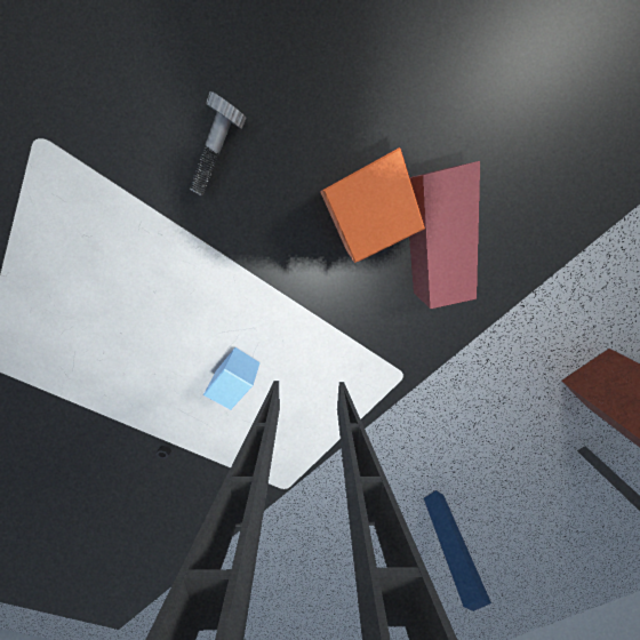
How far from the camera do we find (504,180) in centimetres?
24.6

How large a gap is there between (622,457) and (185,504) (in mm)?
2537

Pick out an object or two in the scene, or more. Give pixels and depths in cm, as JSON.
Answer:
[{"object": "nut", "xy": [164, 452], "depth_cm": 37.4}, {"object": "bolt", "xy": [215, 138], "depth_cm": 21.0}, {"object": "block", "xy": [374, 206], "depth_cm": 19.7}]

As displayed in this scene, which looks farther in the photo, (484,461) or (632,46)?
(484,461)

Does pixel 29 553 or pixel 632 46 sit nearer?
pixel 632 46

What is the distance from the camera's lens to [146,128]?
0.222 meters

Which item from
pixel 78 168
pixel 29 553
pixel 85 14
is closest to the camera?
pixel 85 14

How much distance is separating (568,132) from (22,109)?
46.1 cm

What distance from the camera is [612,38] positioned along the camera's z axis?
0.206m

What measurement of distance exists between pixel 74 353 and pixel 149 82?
0.293 metres

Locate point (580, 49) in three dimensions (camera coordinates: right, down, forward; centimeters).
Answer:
(20.6, -21.4, 20.8)

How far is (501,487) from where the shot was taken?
1766 mm

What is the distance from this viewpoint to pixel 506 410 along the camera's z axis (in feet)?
4.828

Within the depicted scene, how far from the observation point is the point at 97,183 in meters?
0.237

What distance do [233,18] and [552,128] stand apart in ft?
0.903

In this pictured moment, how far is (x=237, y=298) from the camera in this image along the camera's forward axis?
287 millimetres

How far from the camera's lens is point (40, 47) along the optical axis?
19.9cm

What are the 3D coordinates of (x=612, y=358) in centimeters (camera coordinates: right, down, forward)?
(141.4, 18.5, 127.4)
